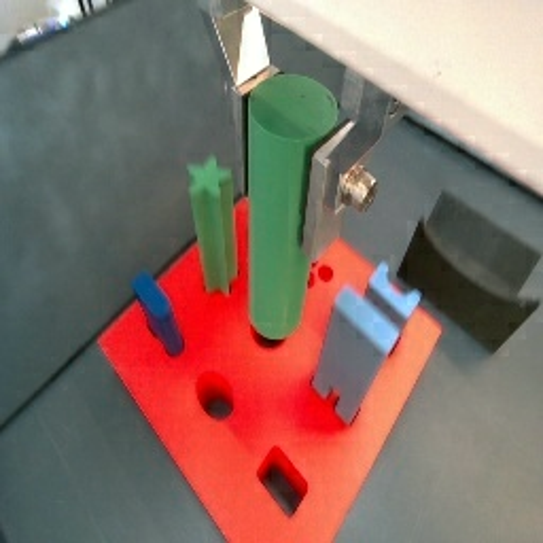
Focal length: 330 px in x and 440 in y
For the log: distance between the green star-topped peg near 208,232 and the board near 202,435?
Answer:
distance from the green star-topped peg near 208,232 to the board near 202,435 is roughly 12.5 cm
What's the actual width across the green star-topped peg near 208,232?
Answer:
From the image, the width of the green star-topped peg near 208,232 is estimated at 3.3 cm.
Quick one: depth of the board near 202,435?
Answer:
The scene depth at the board near 202,435 is 26.7 cm.
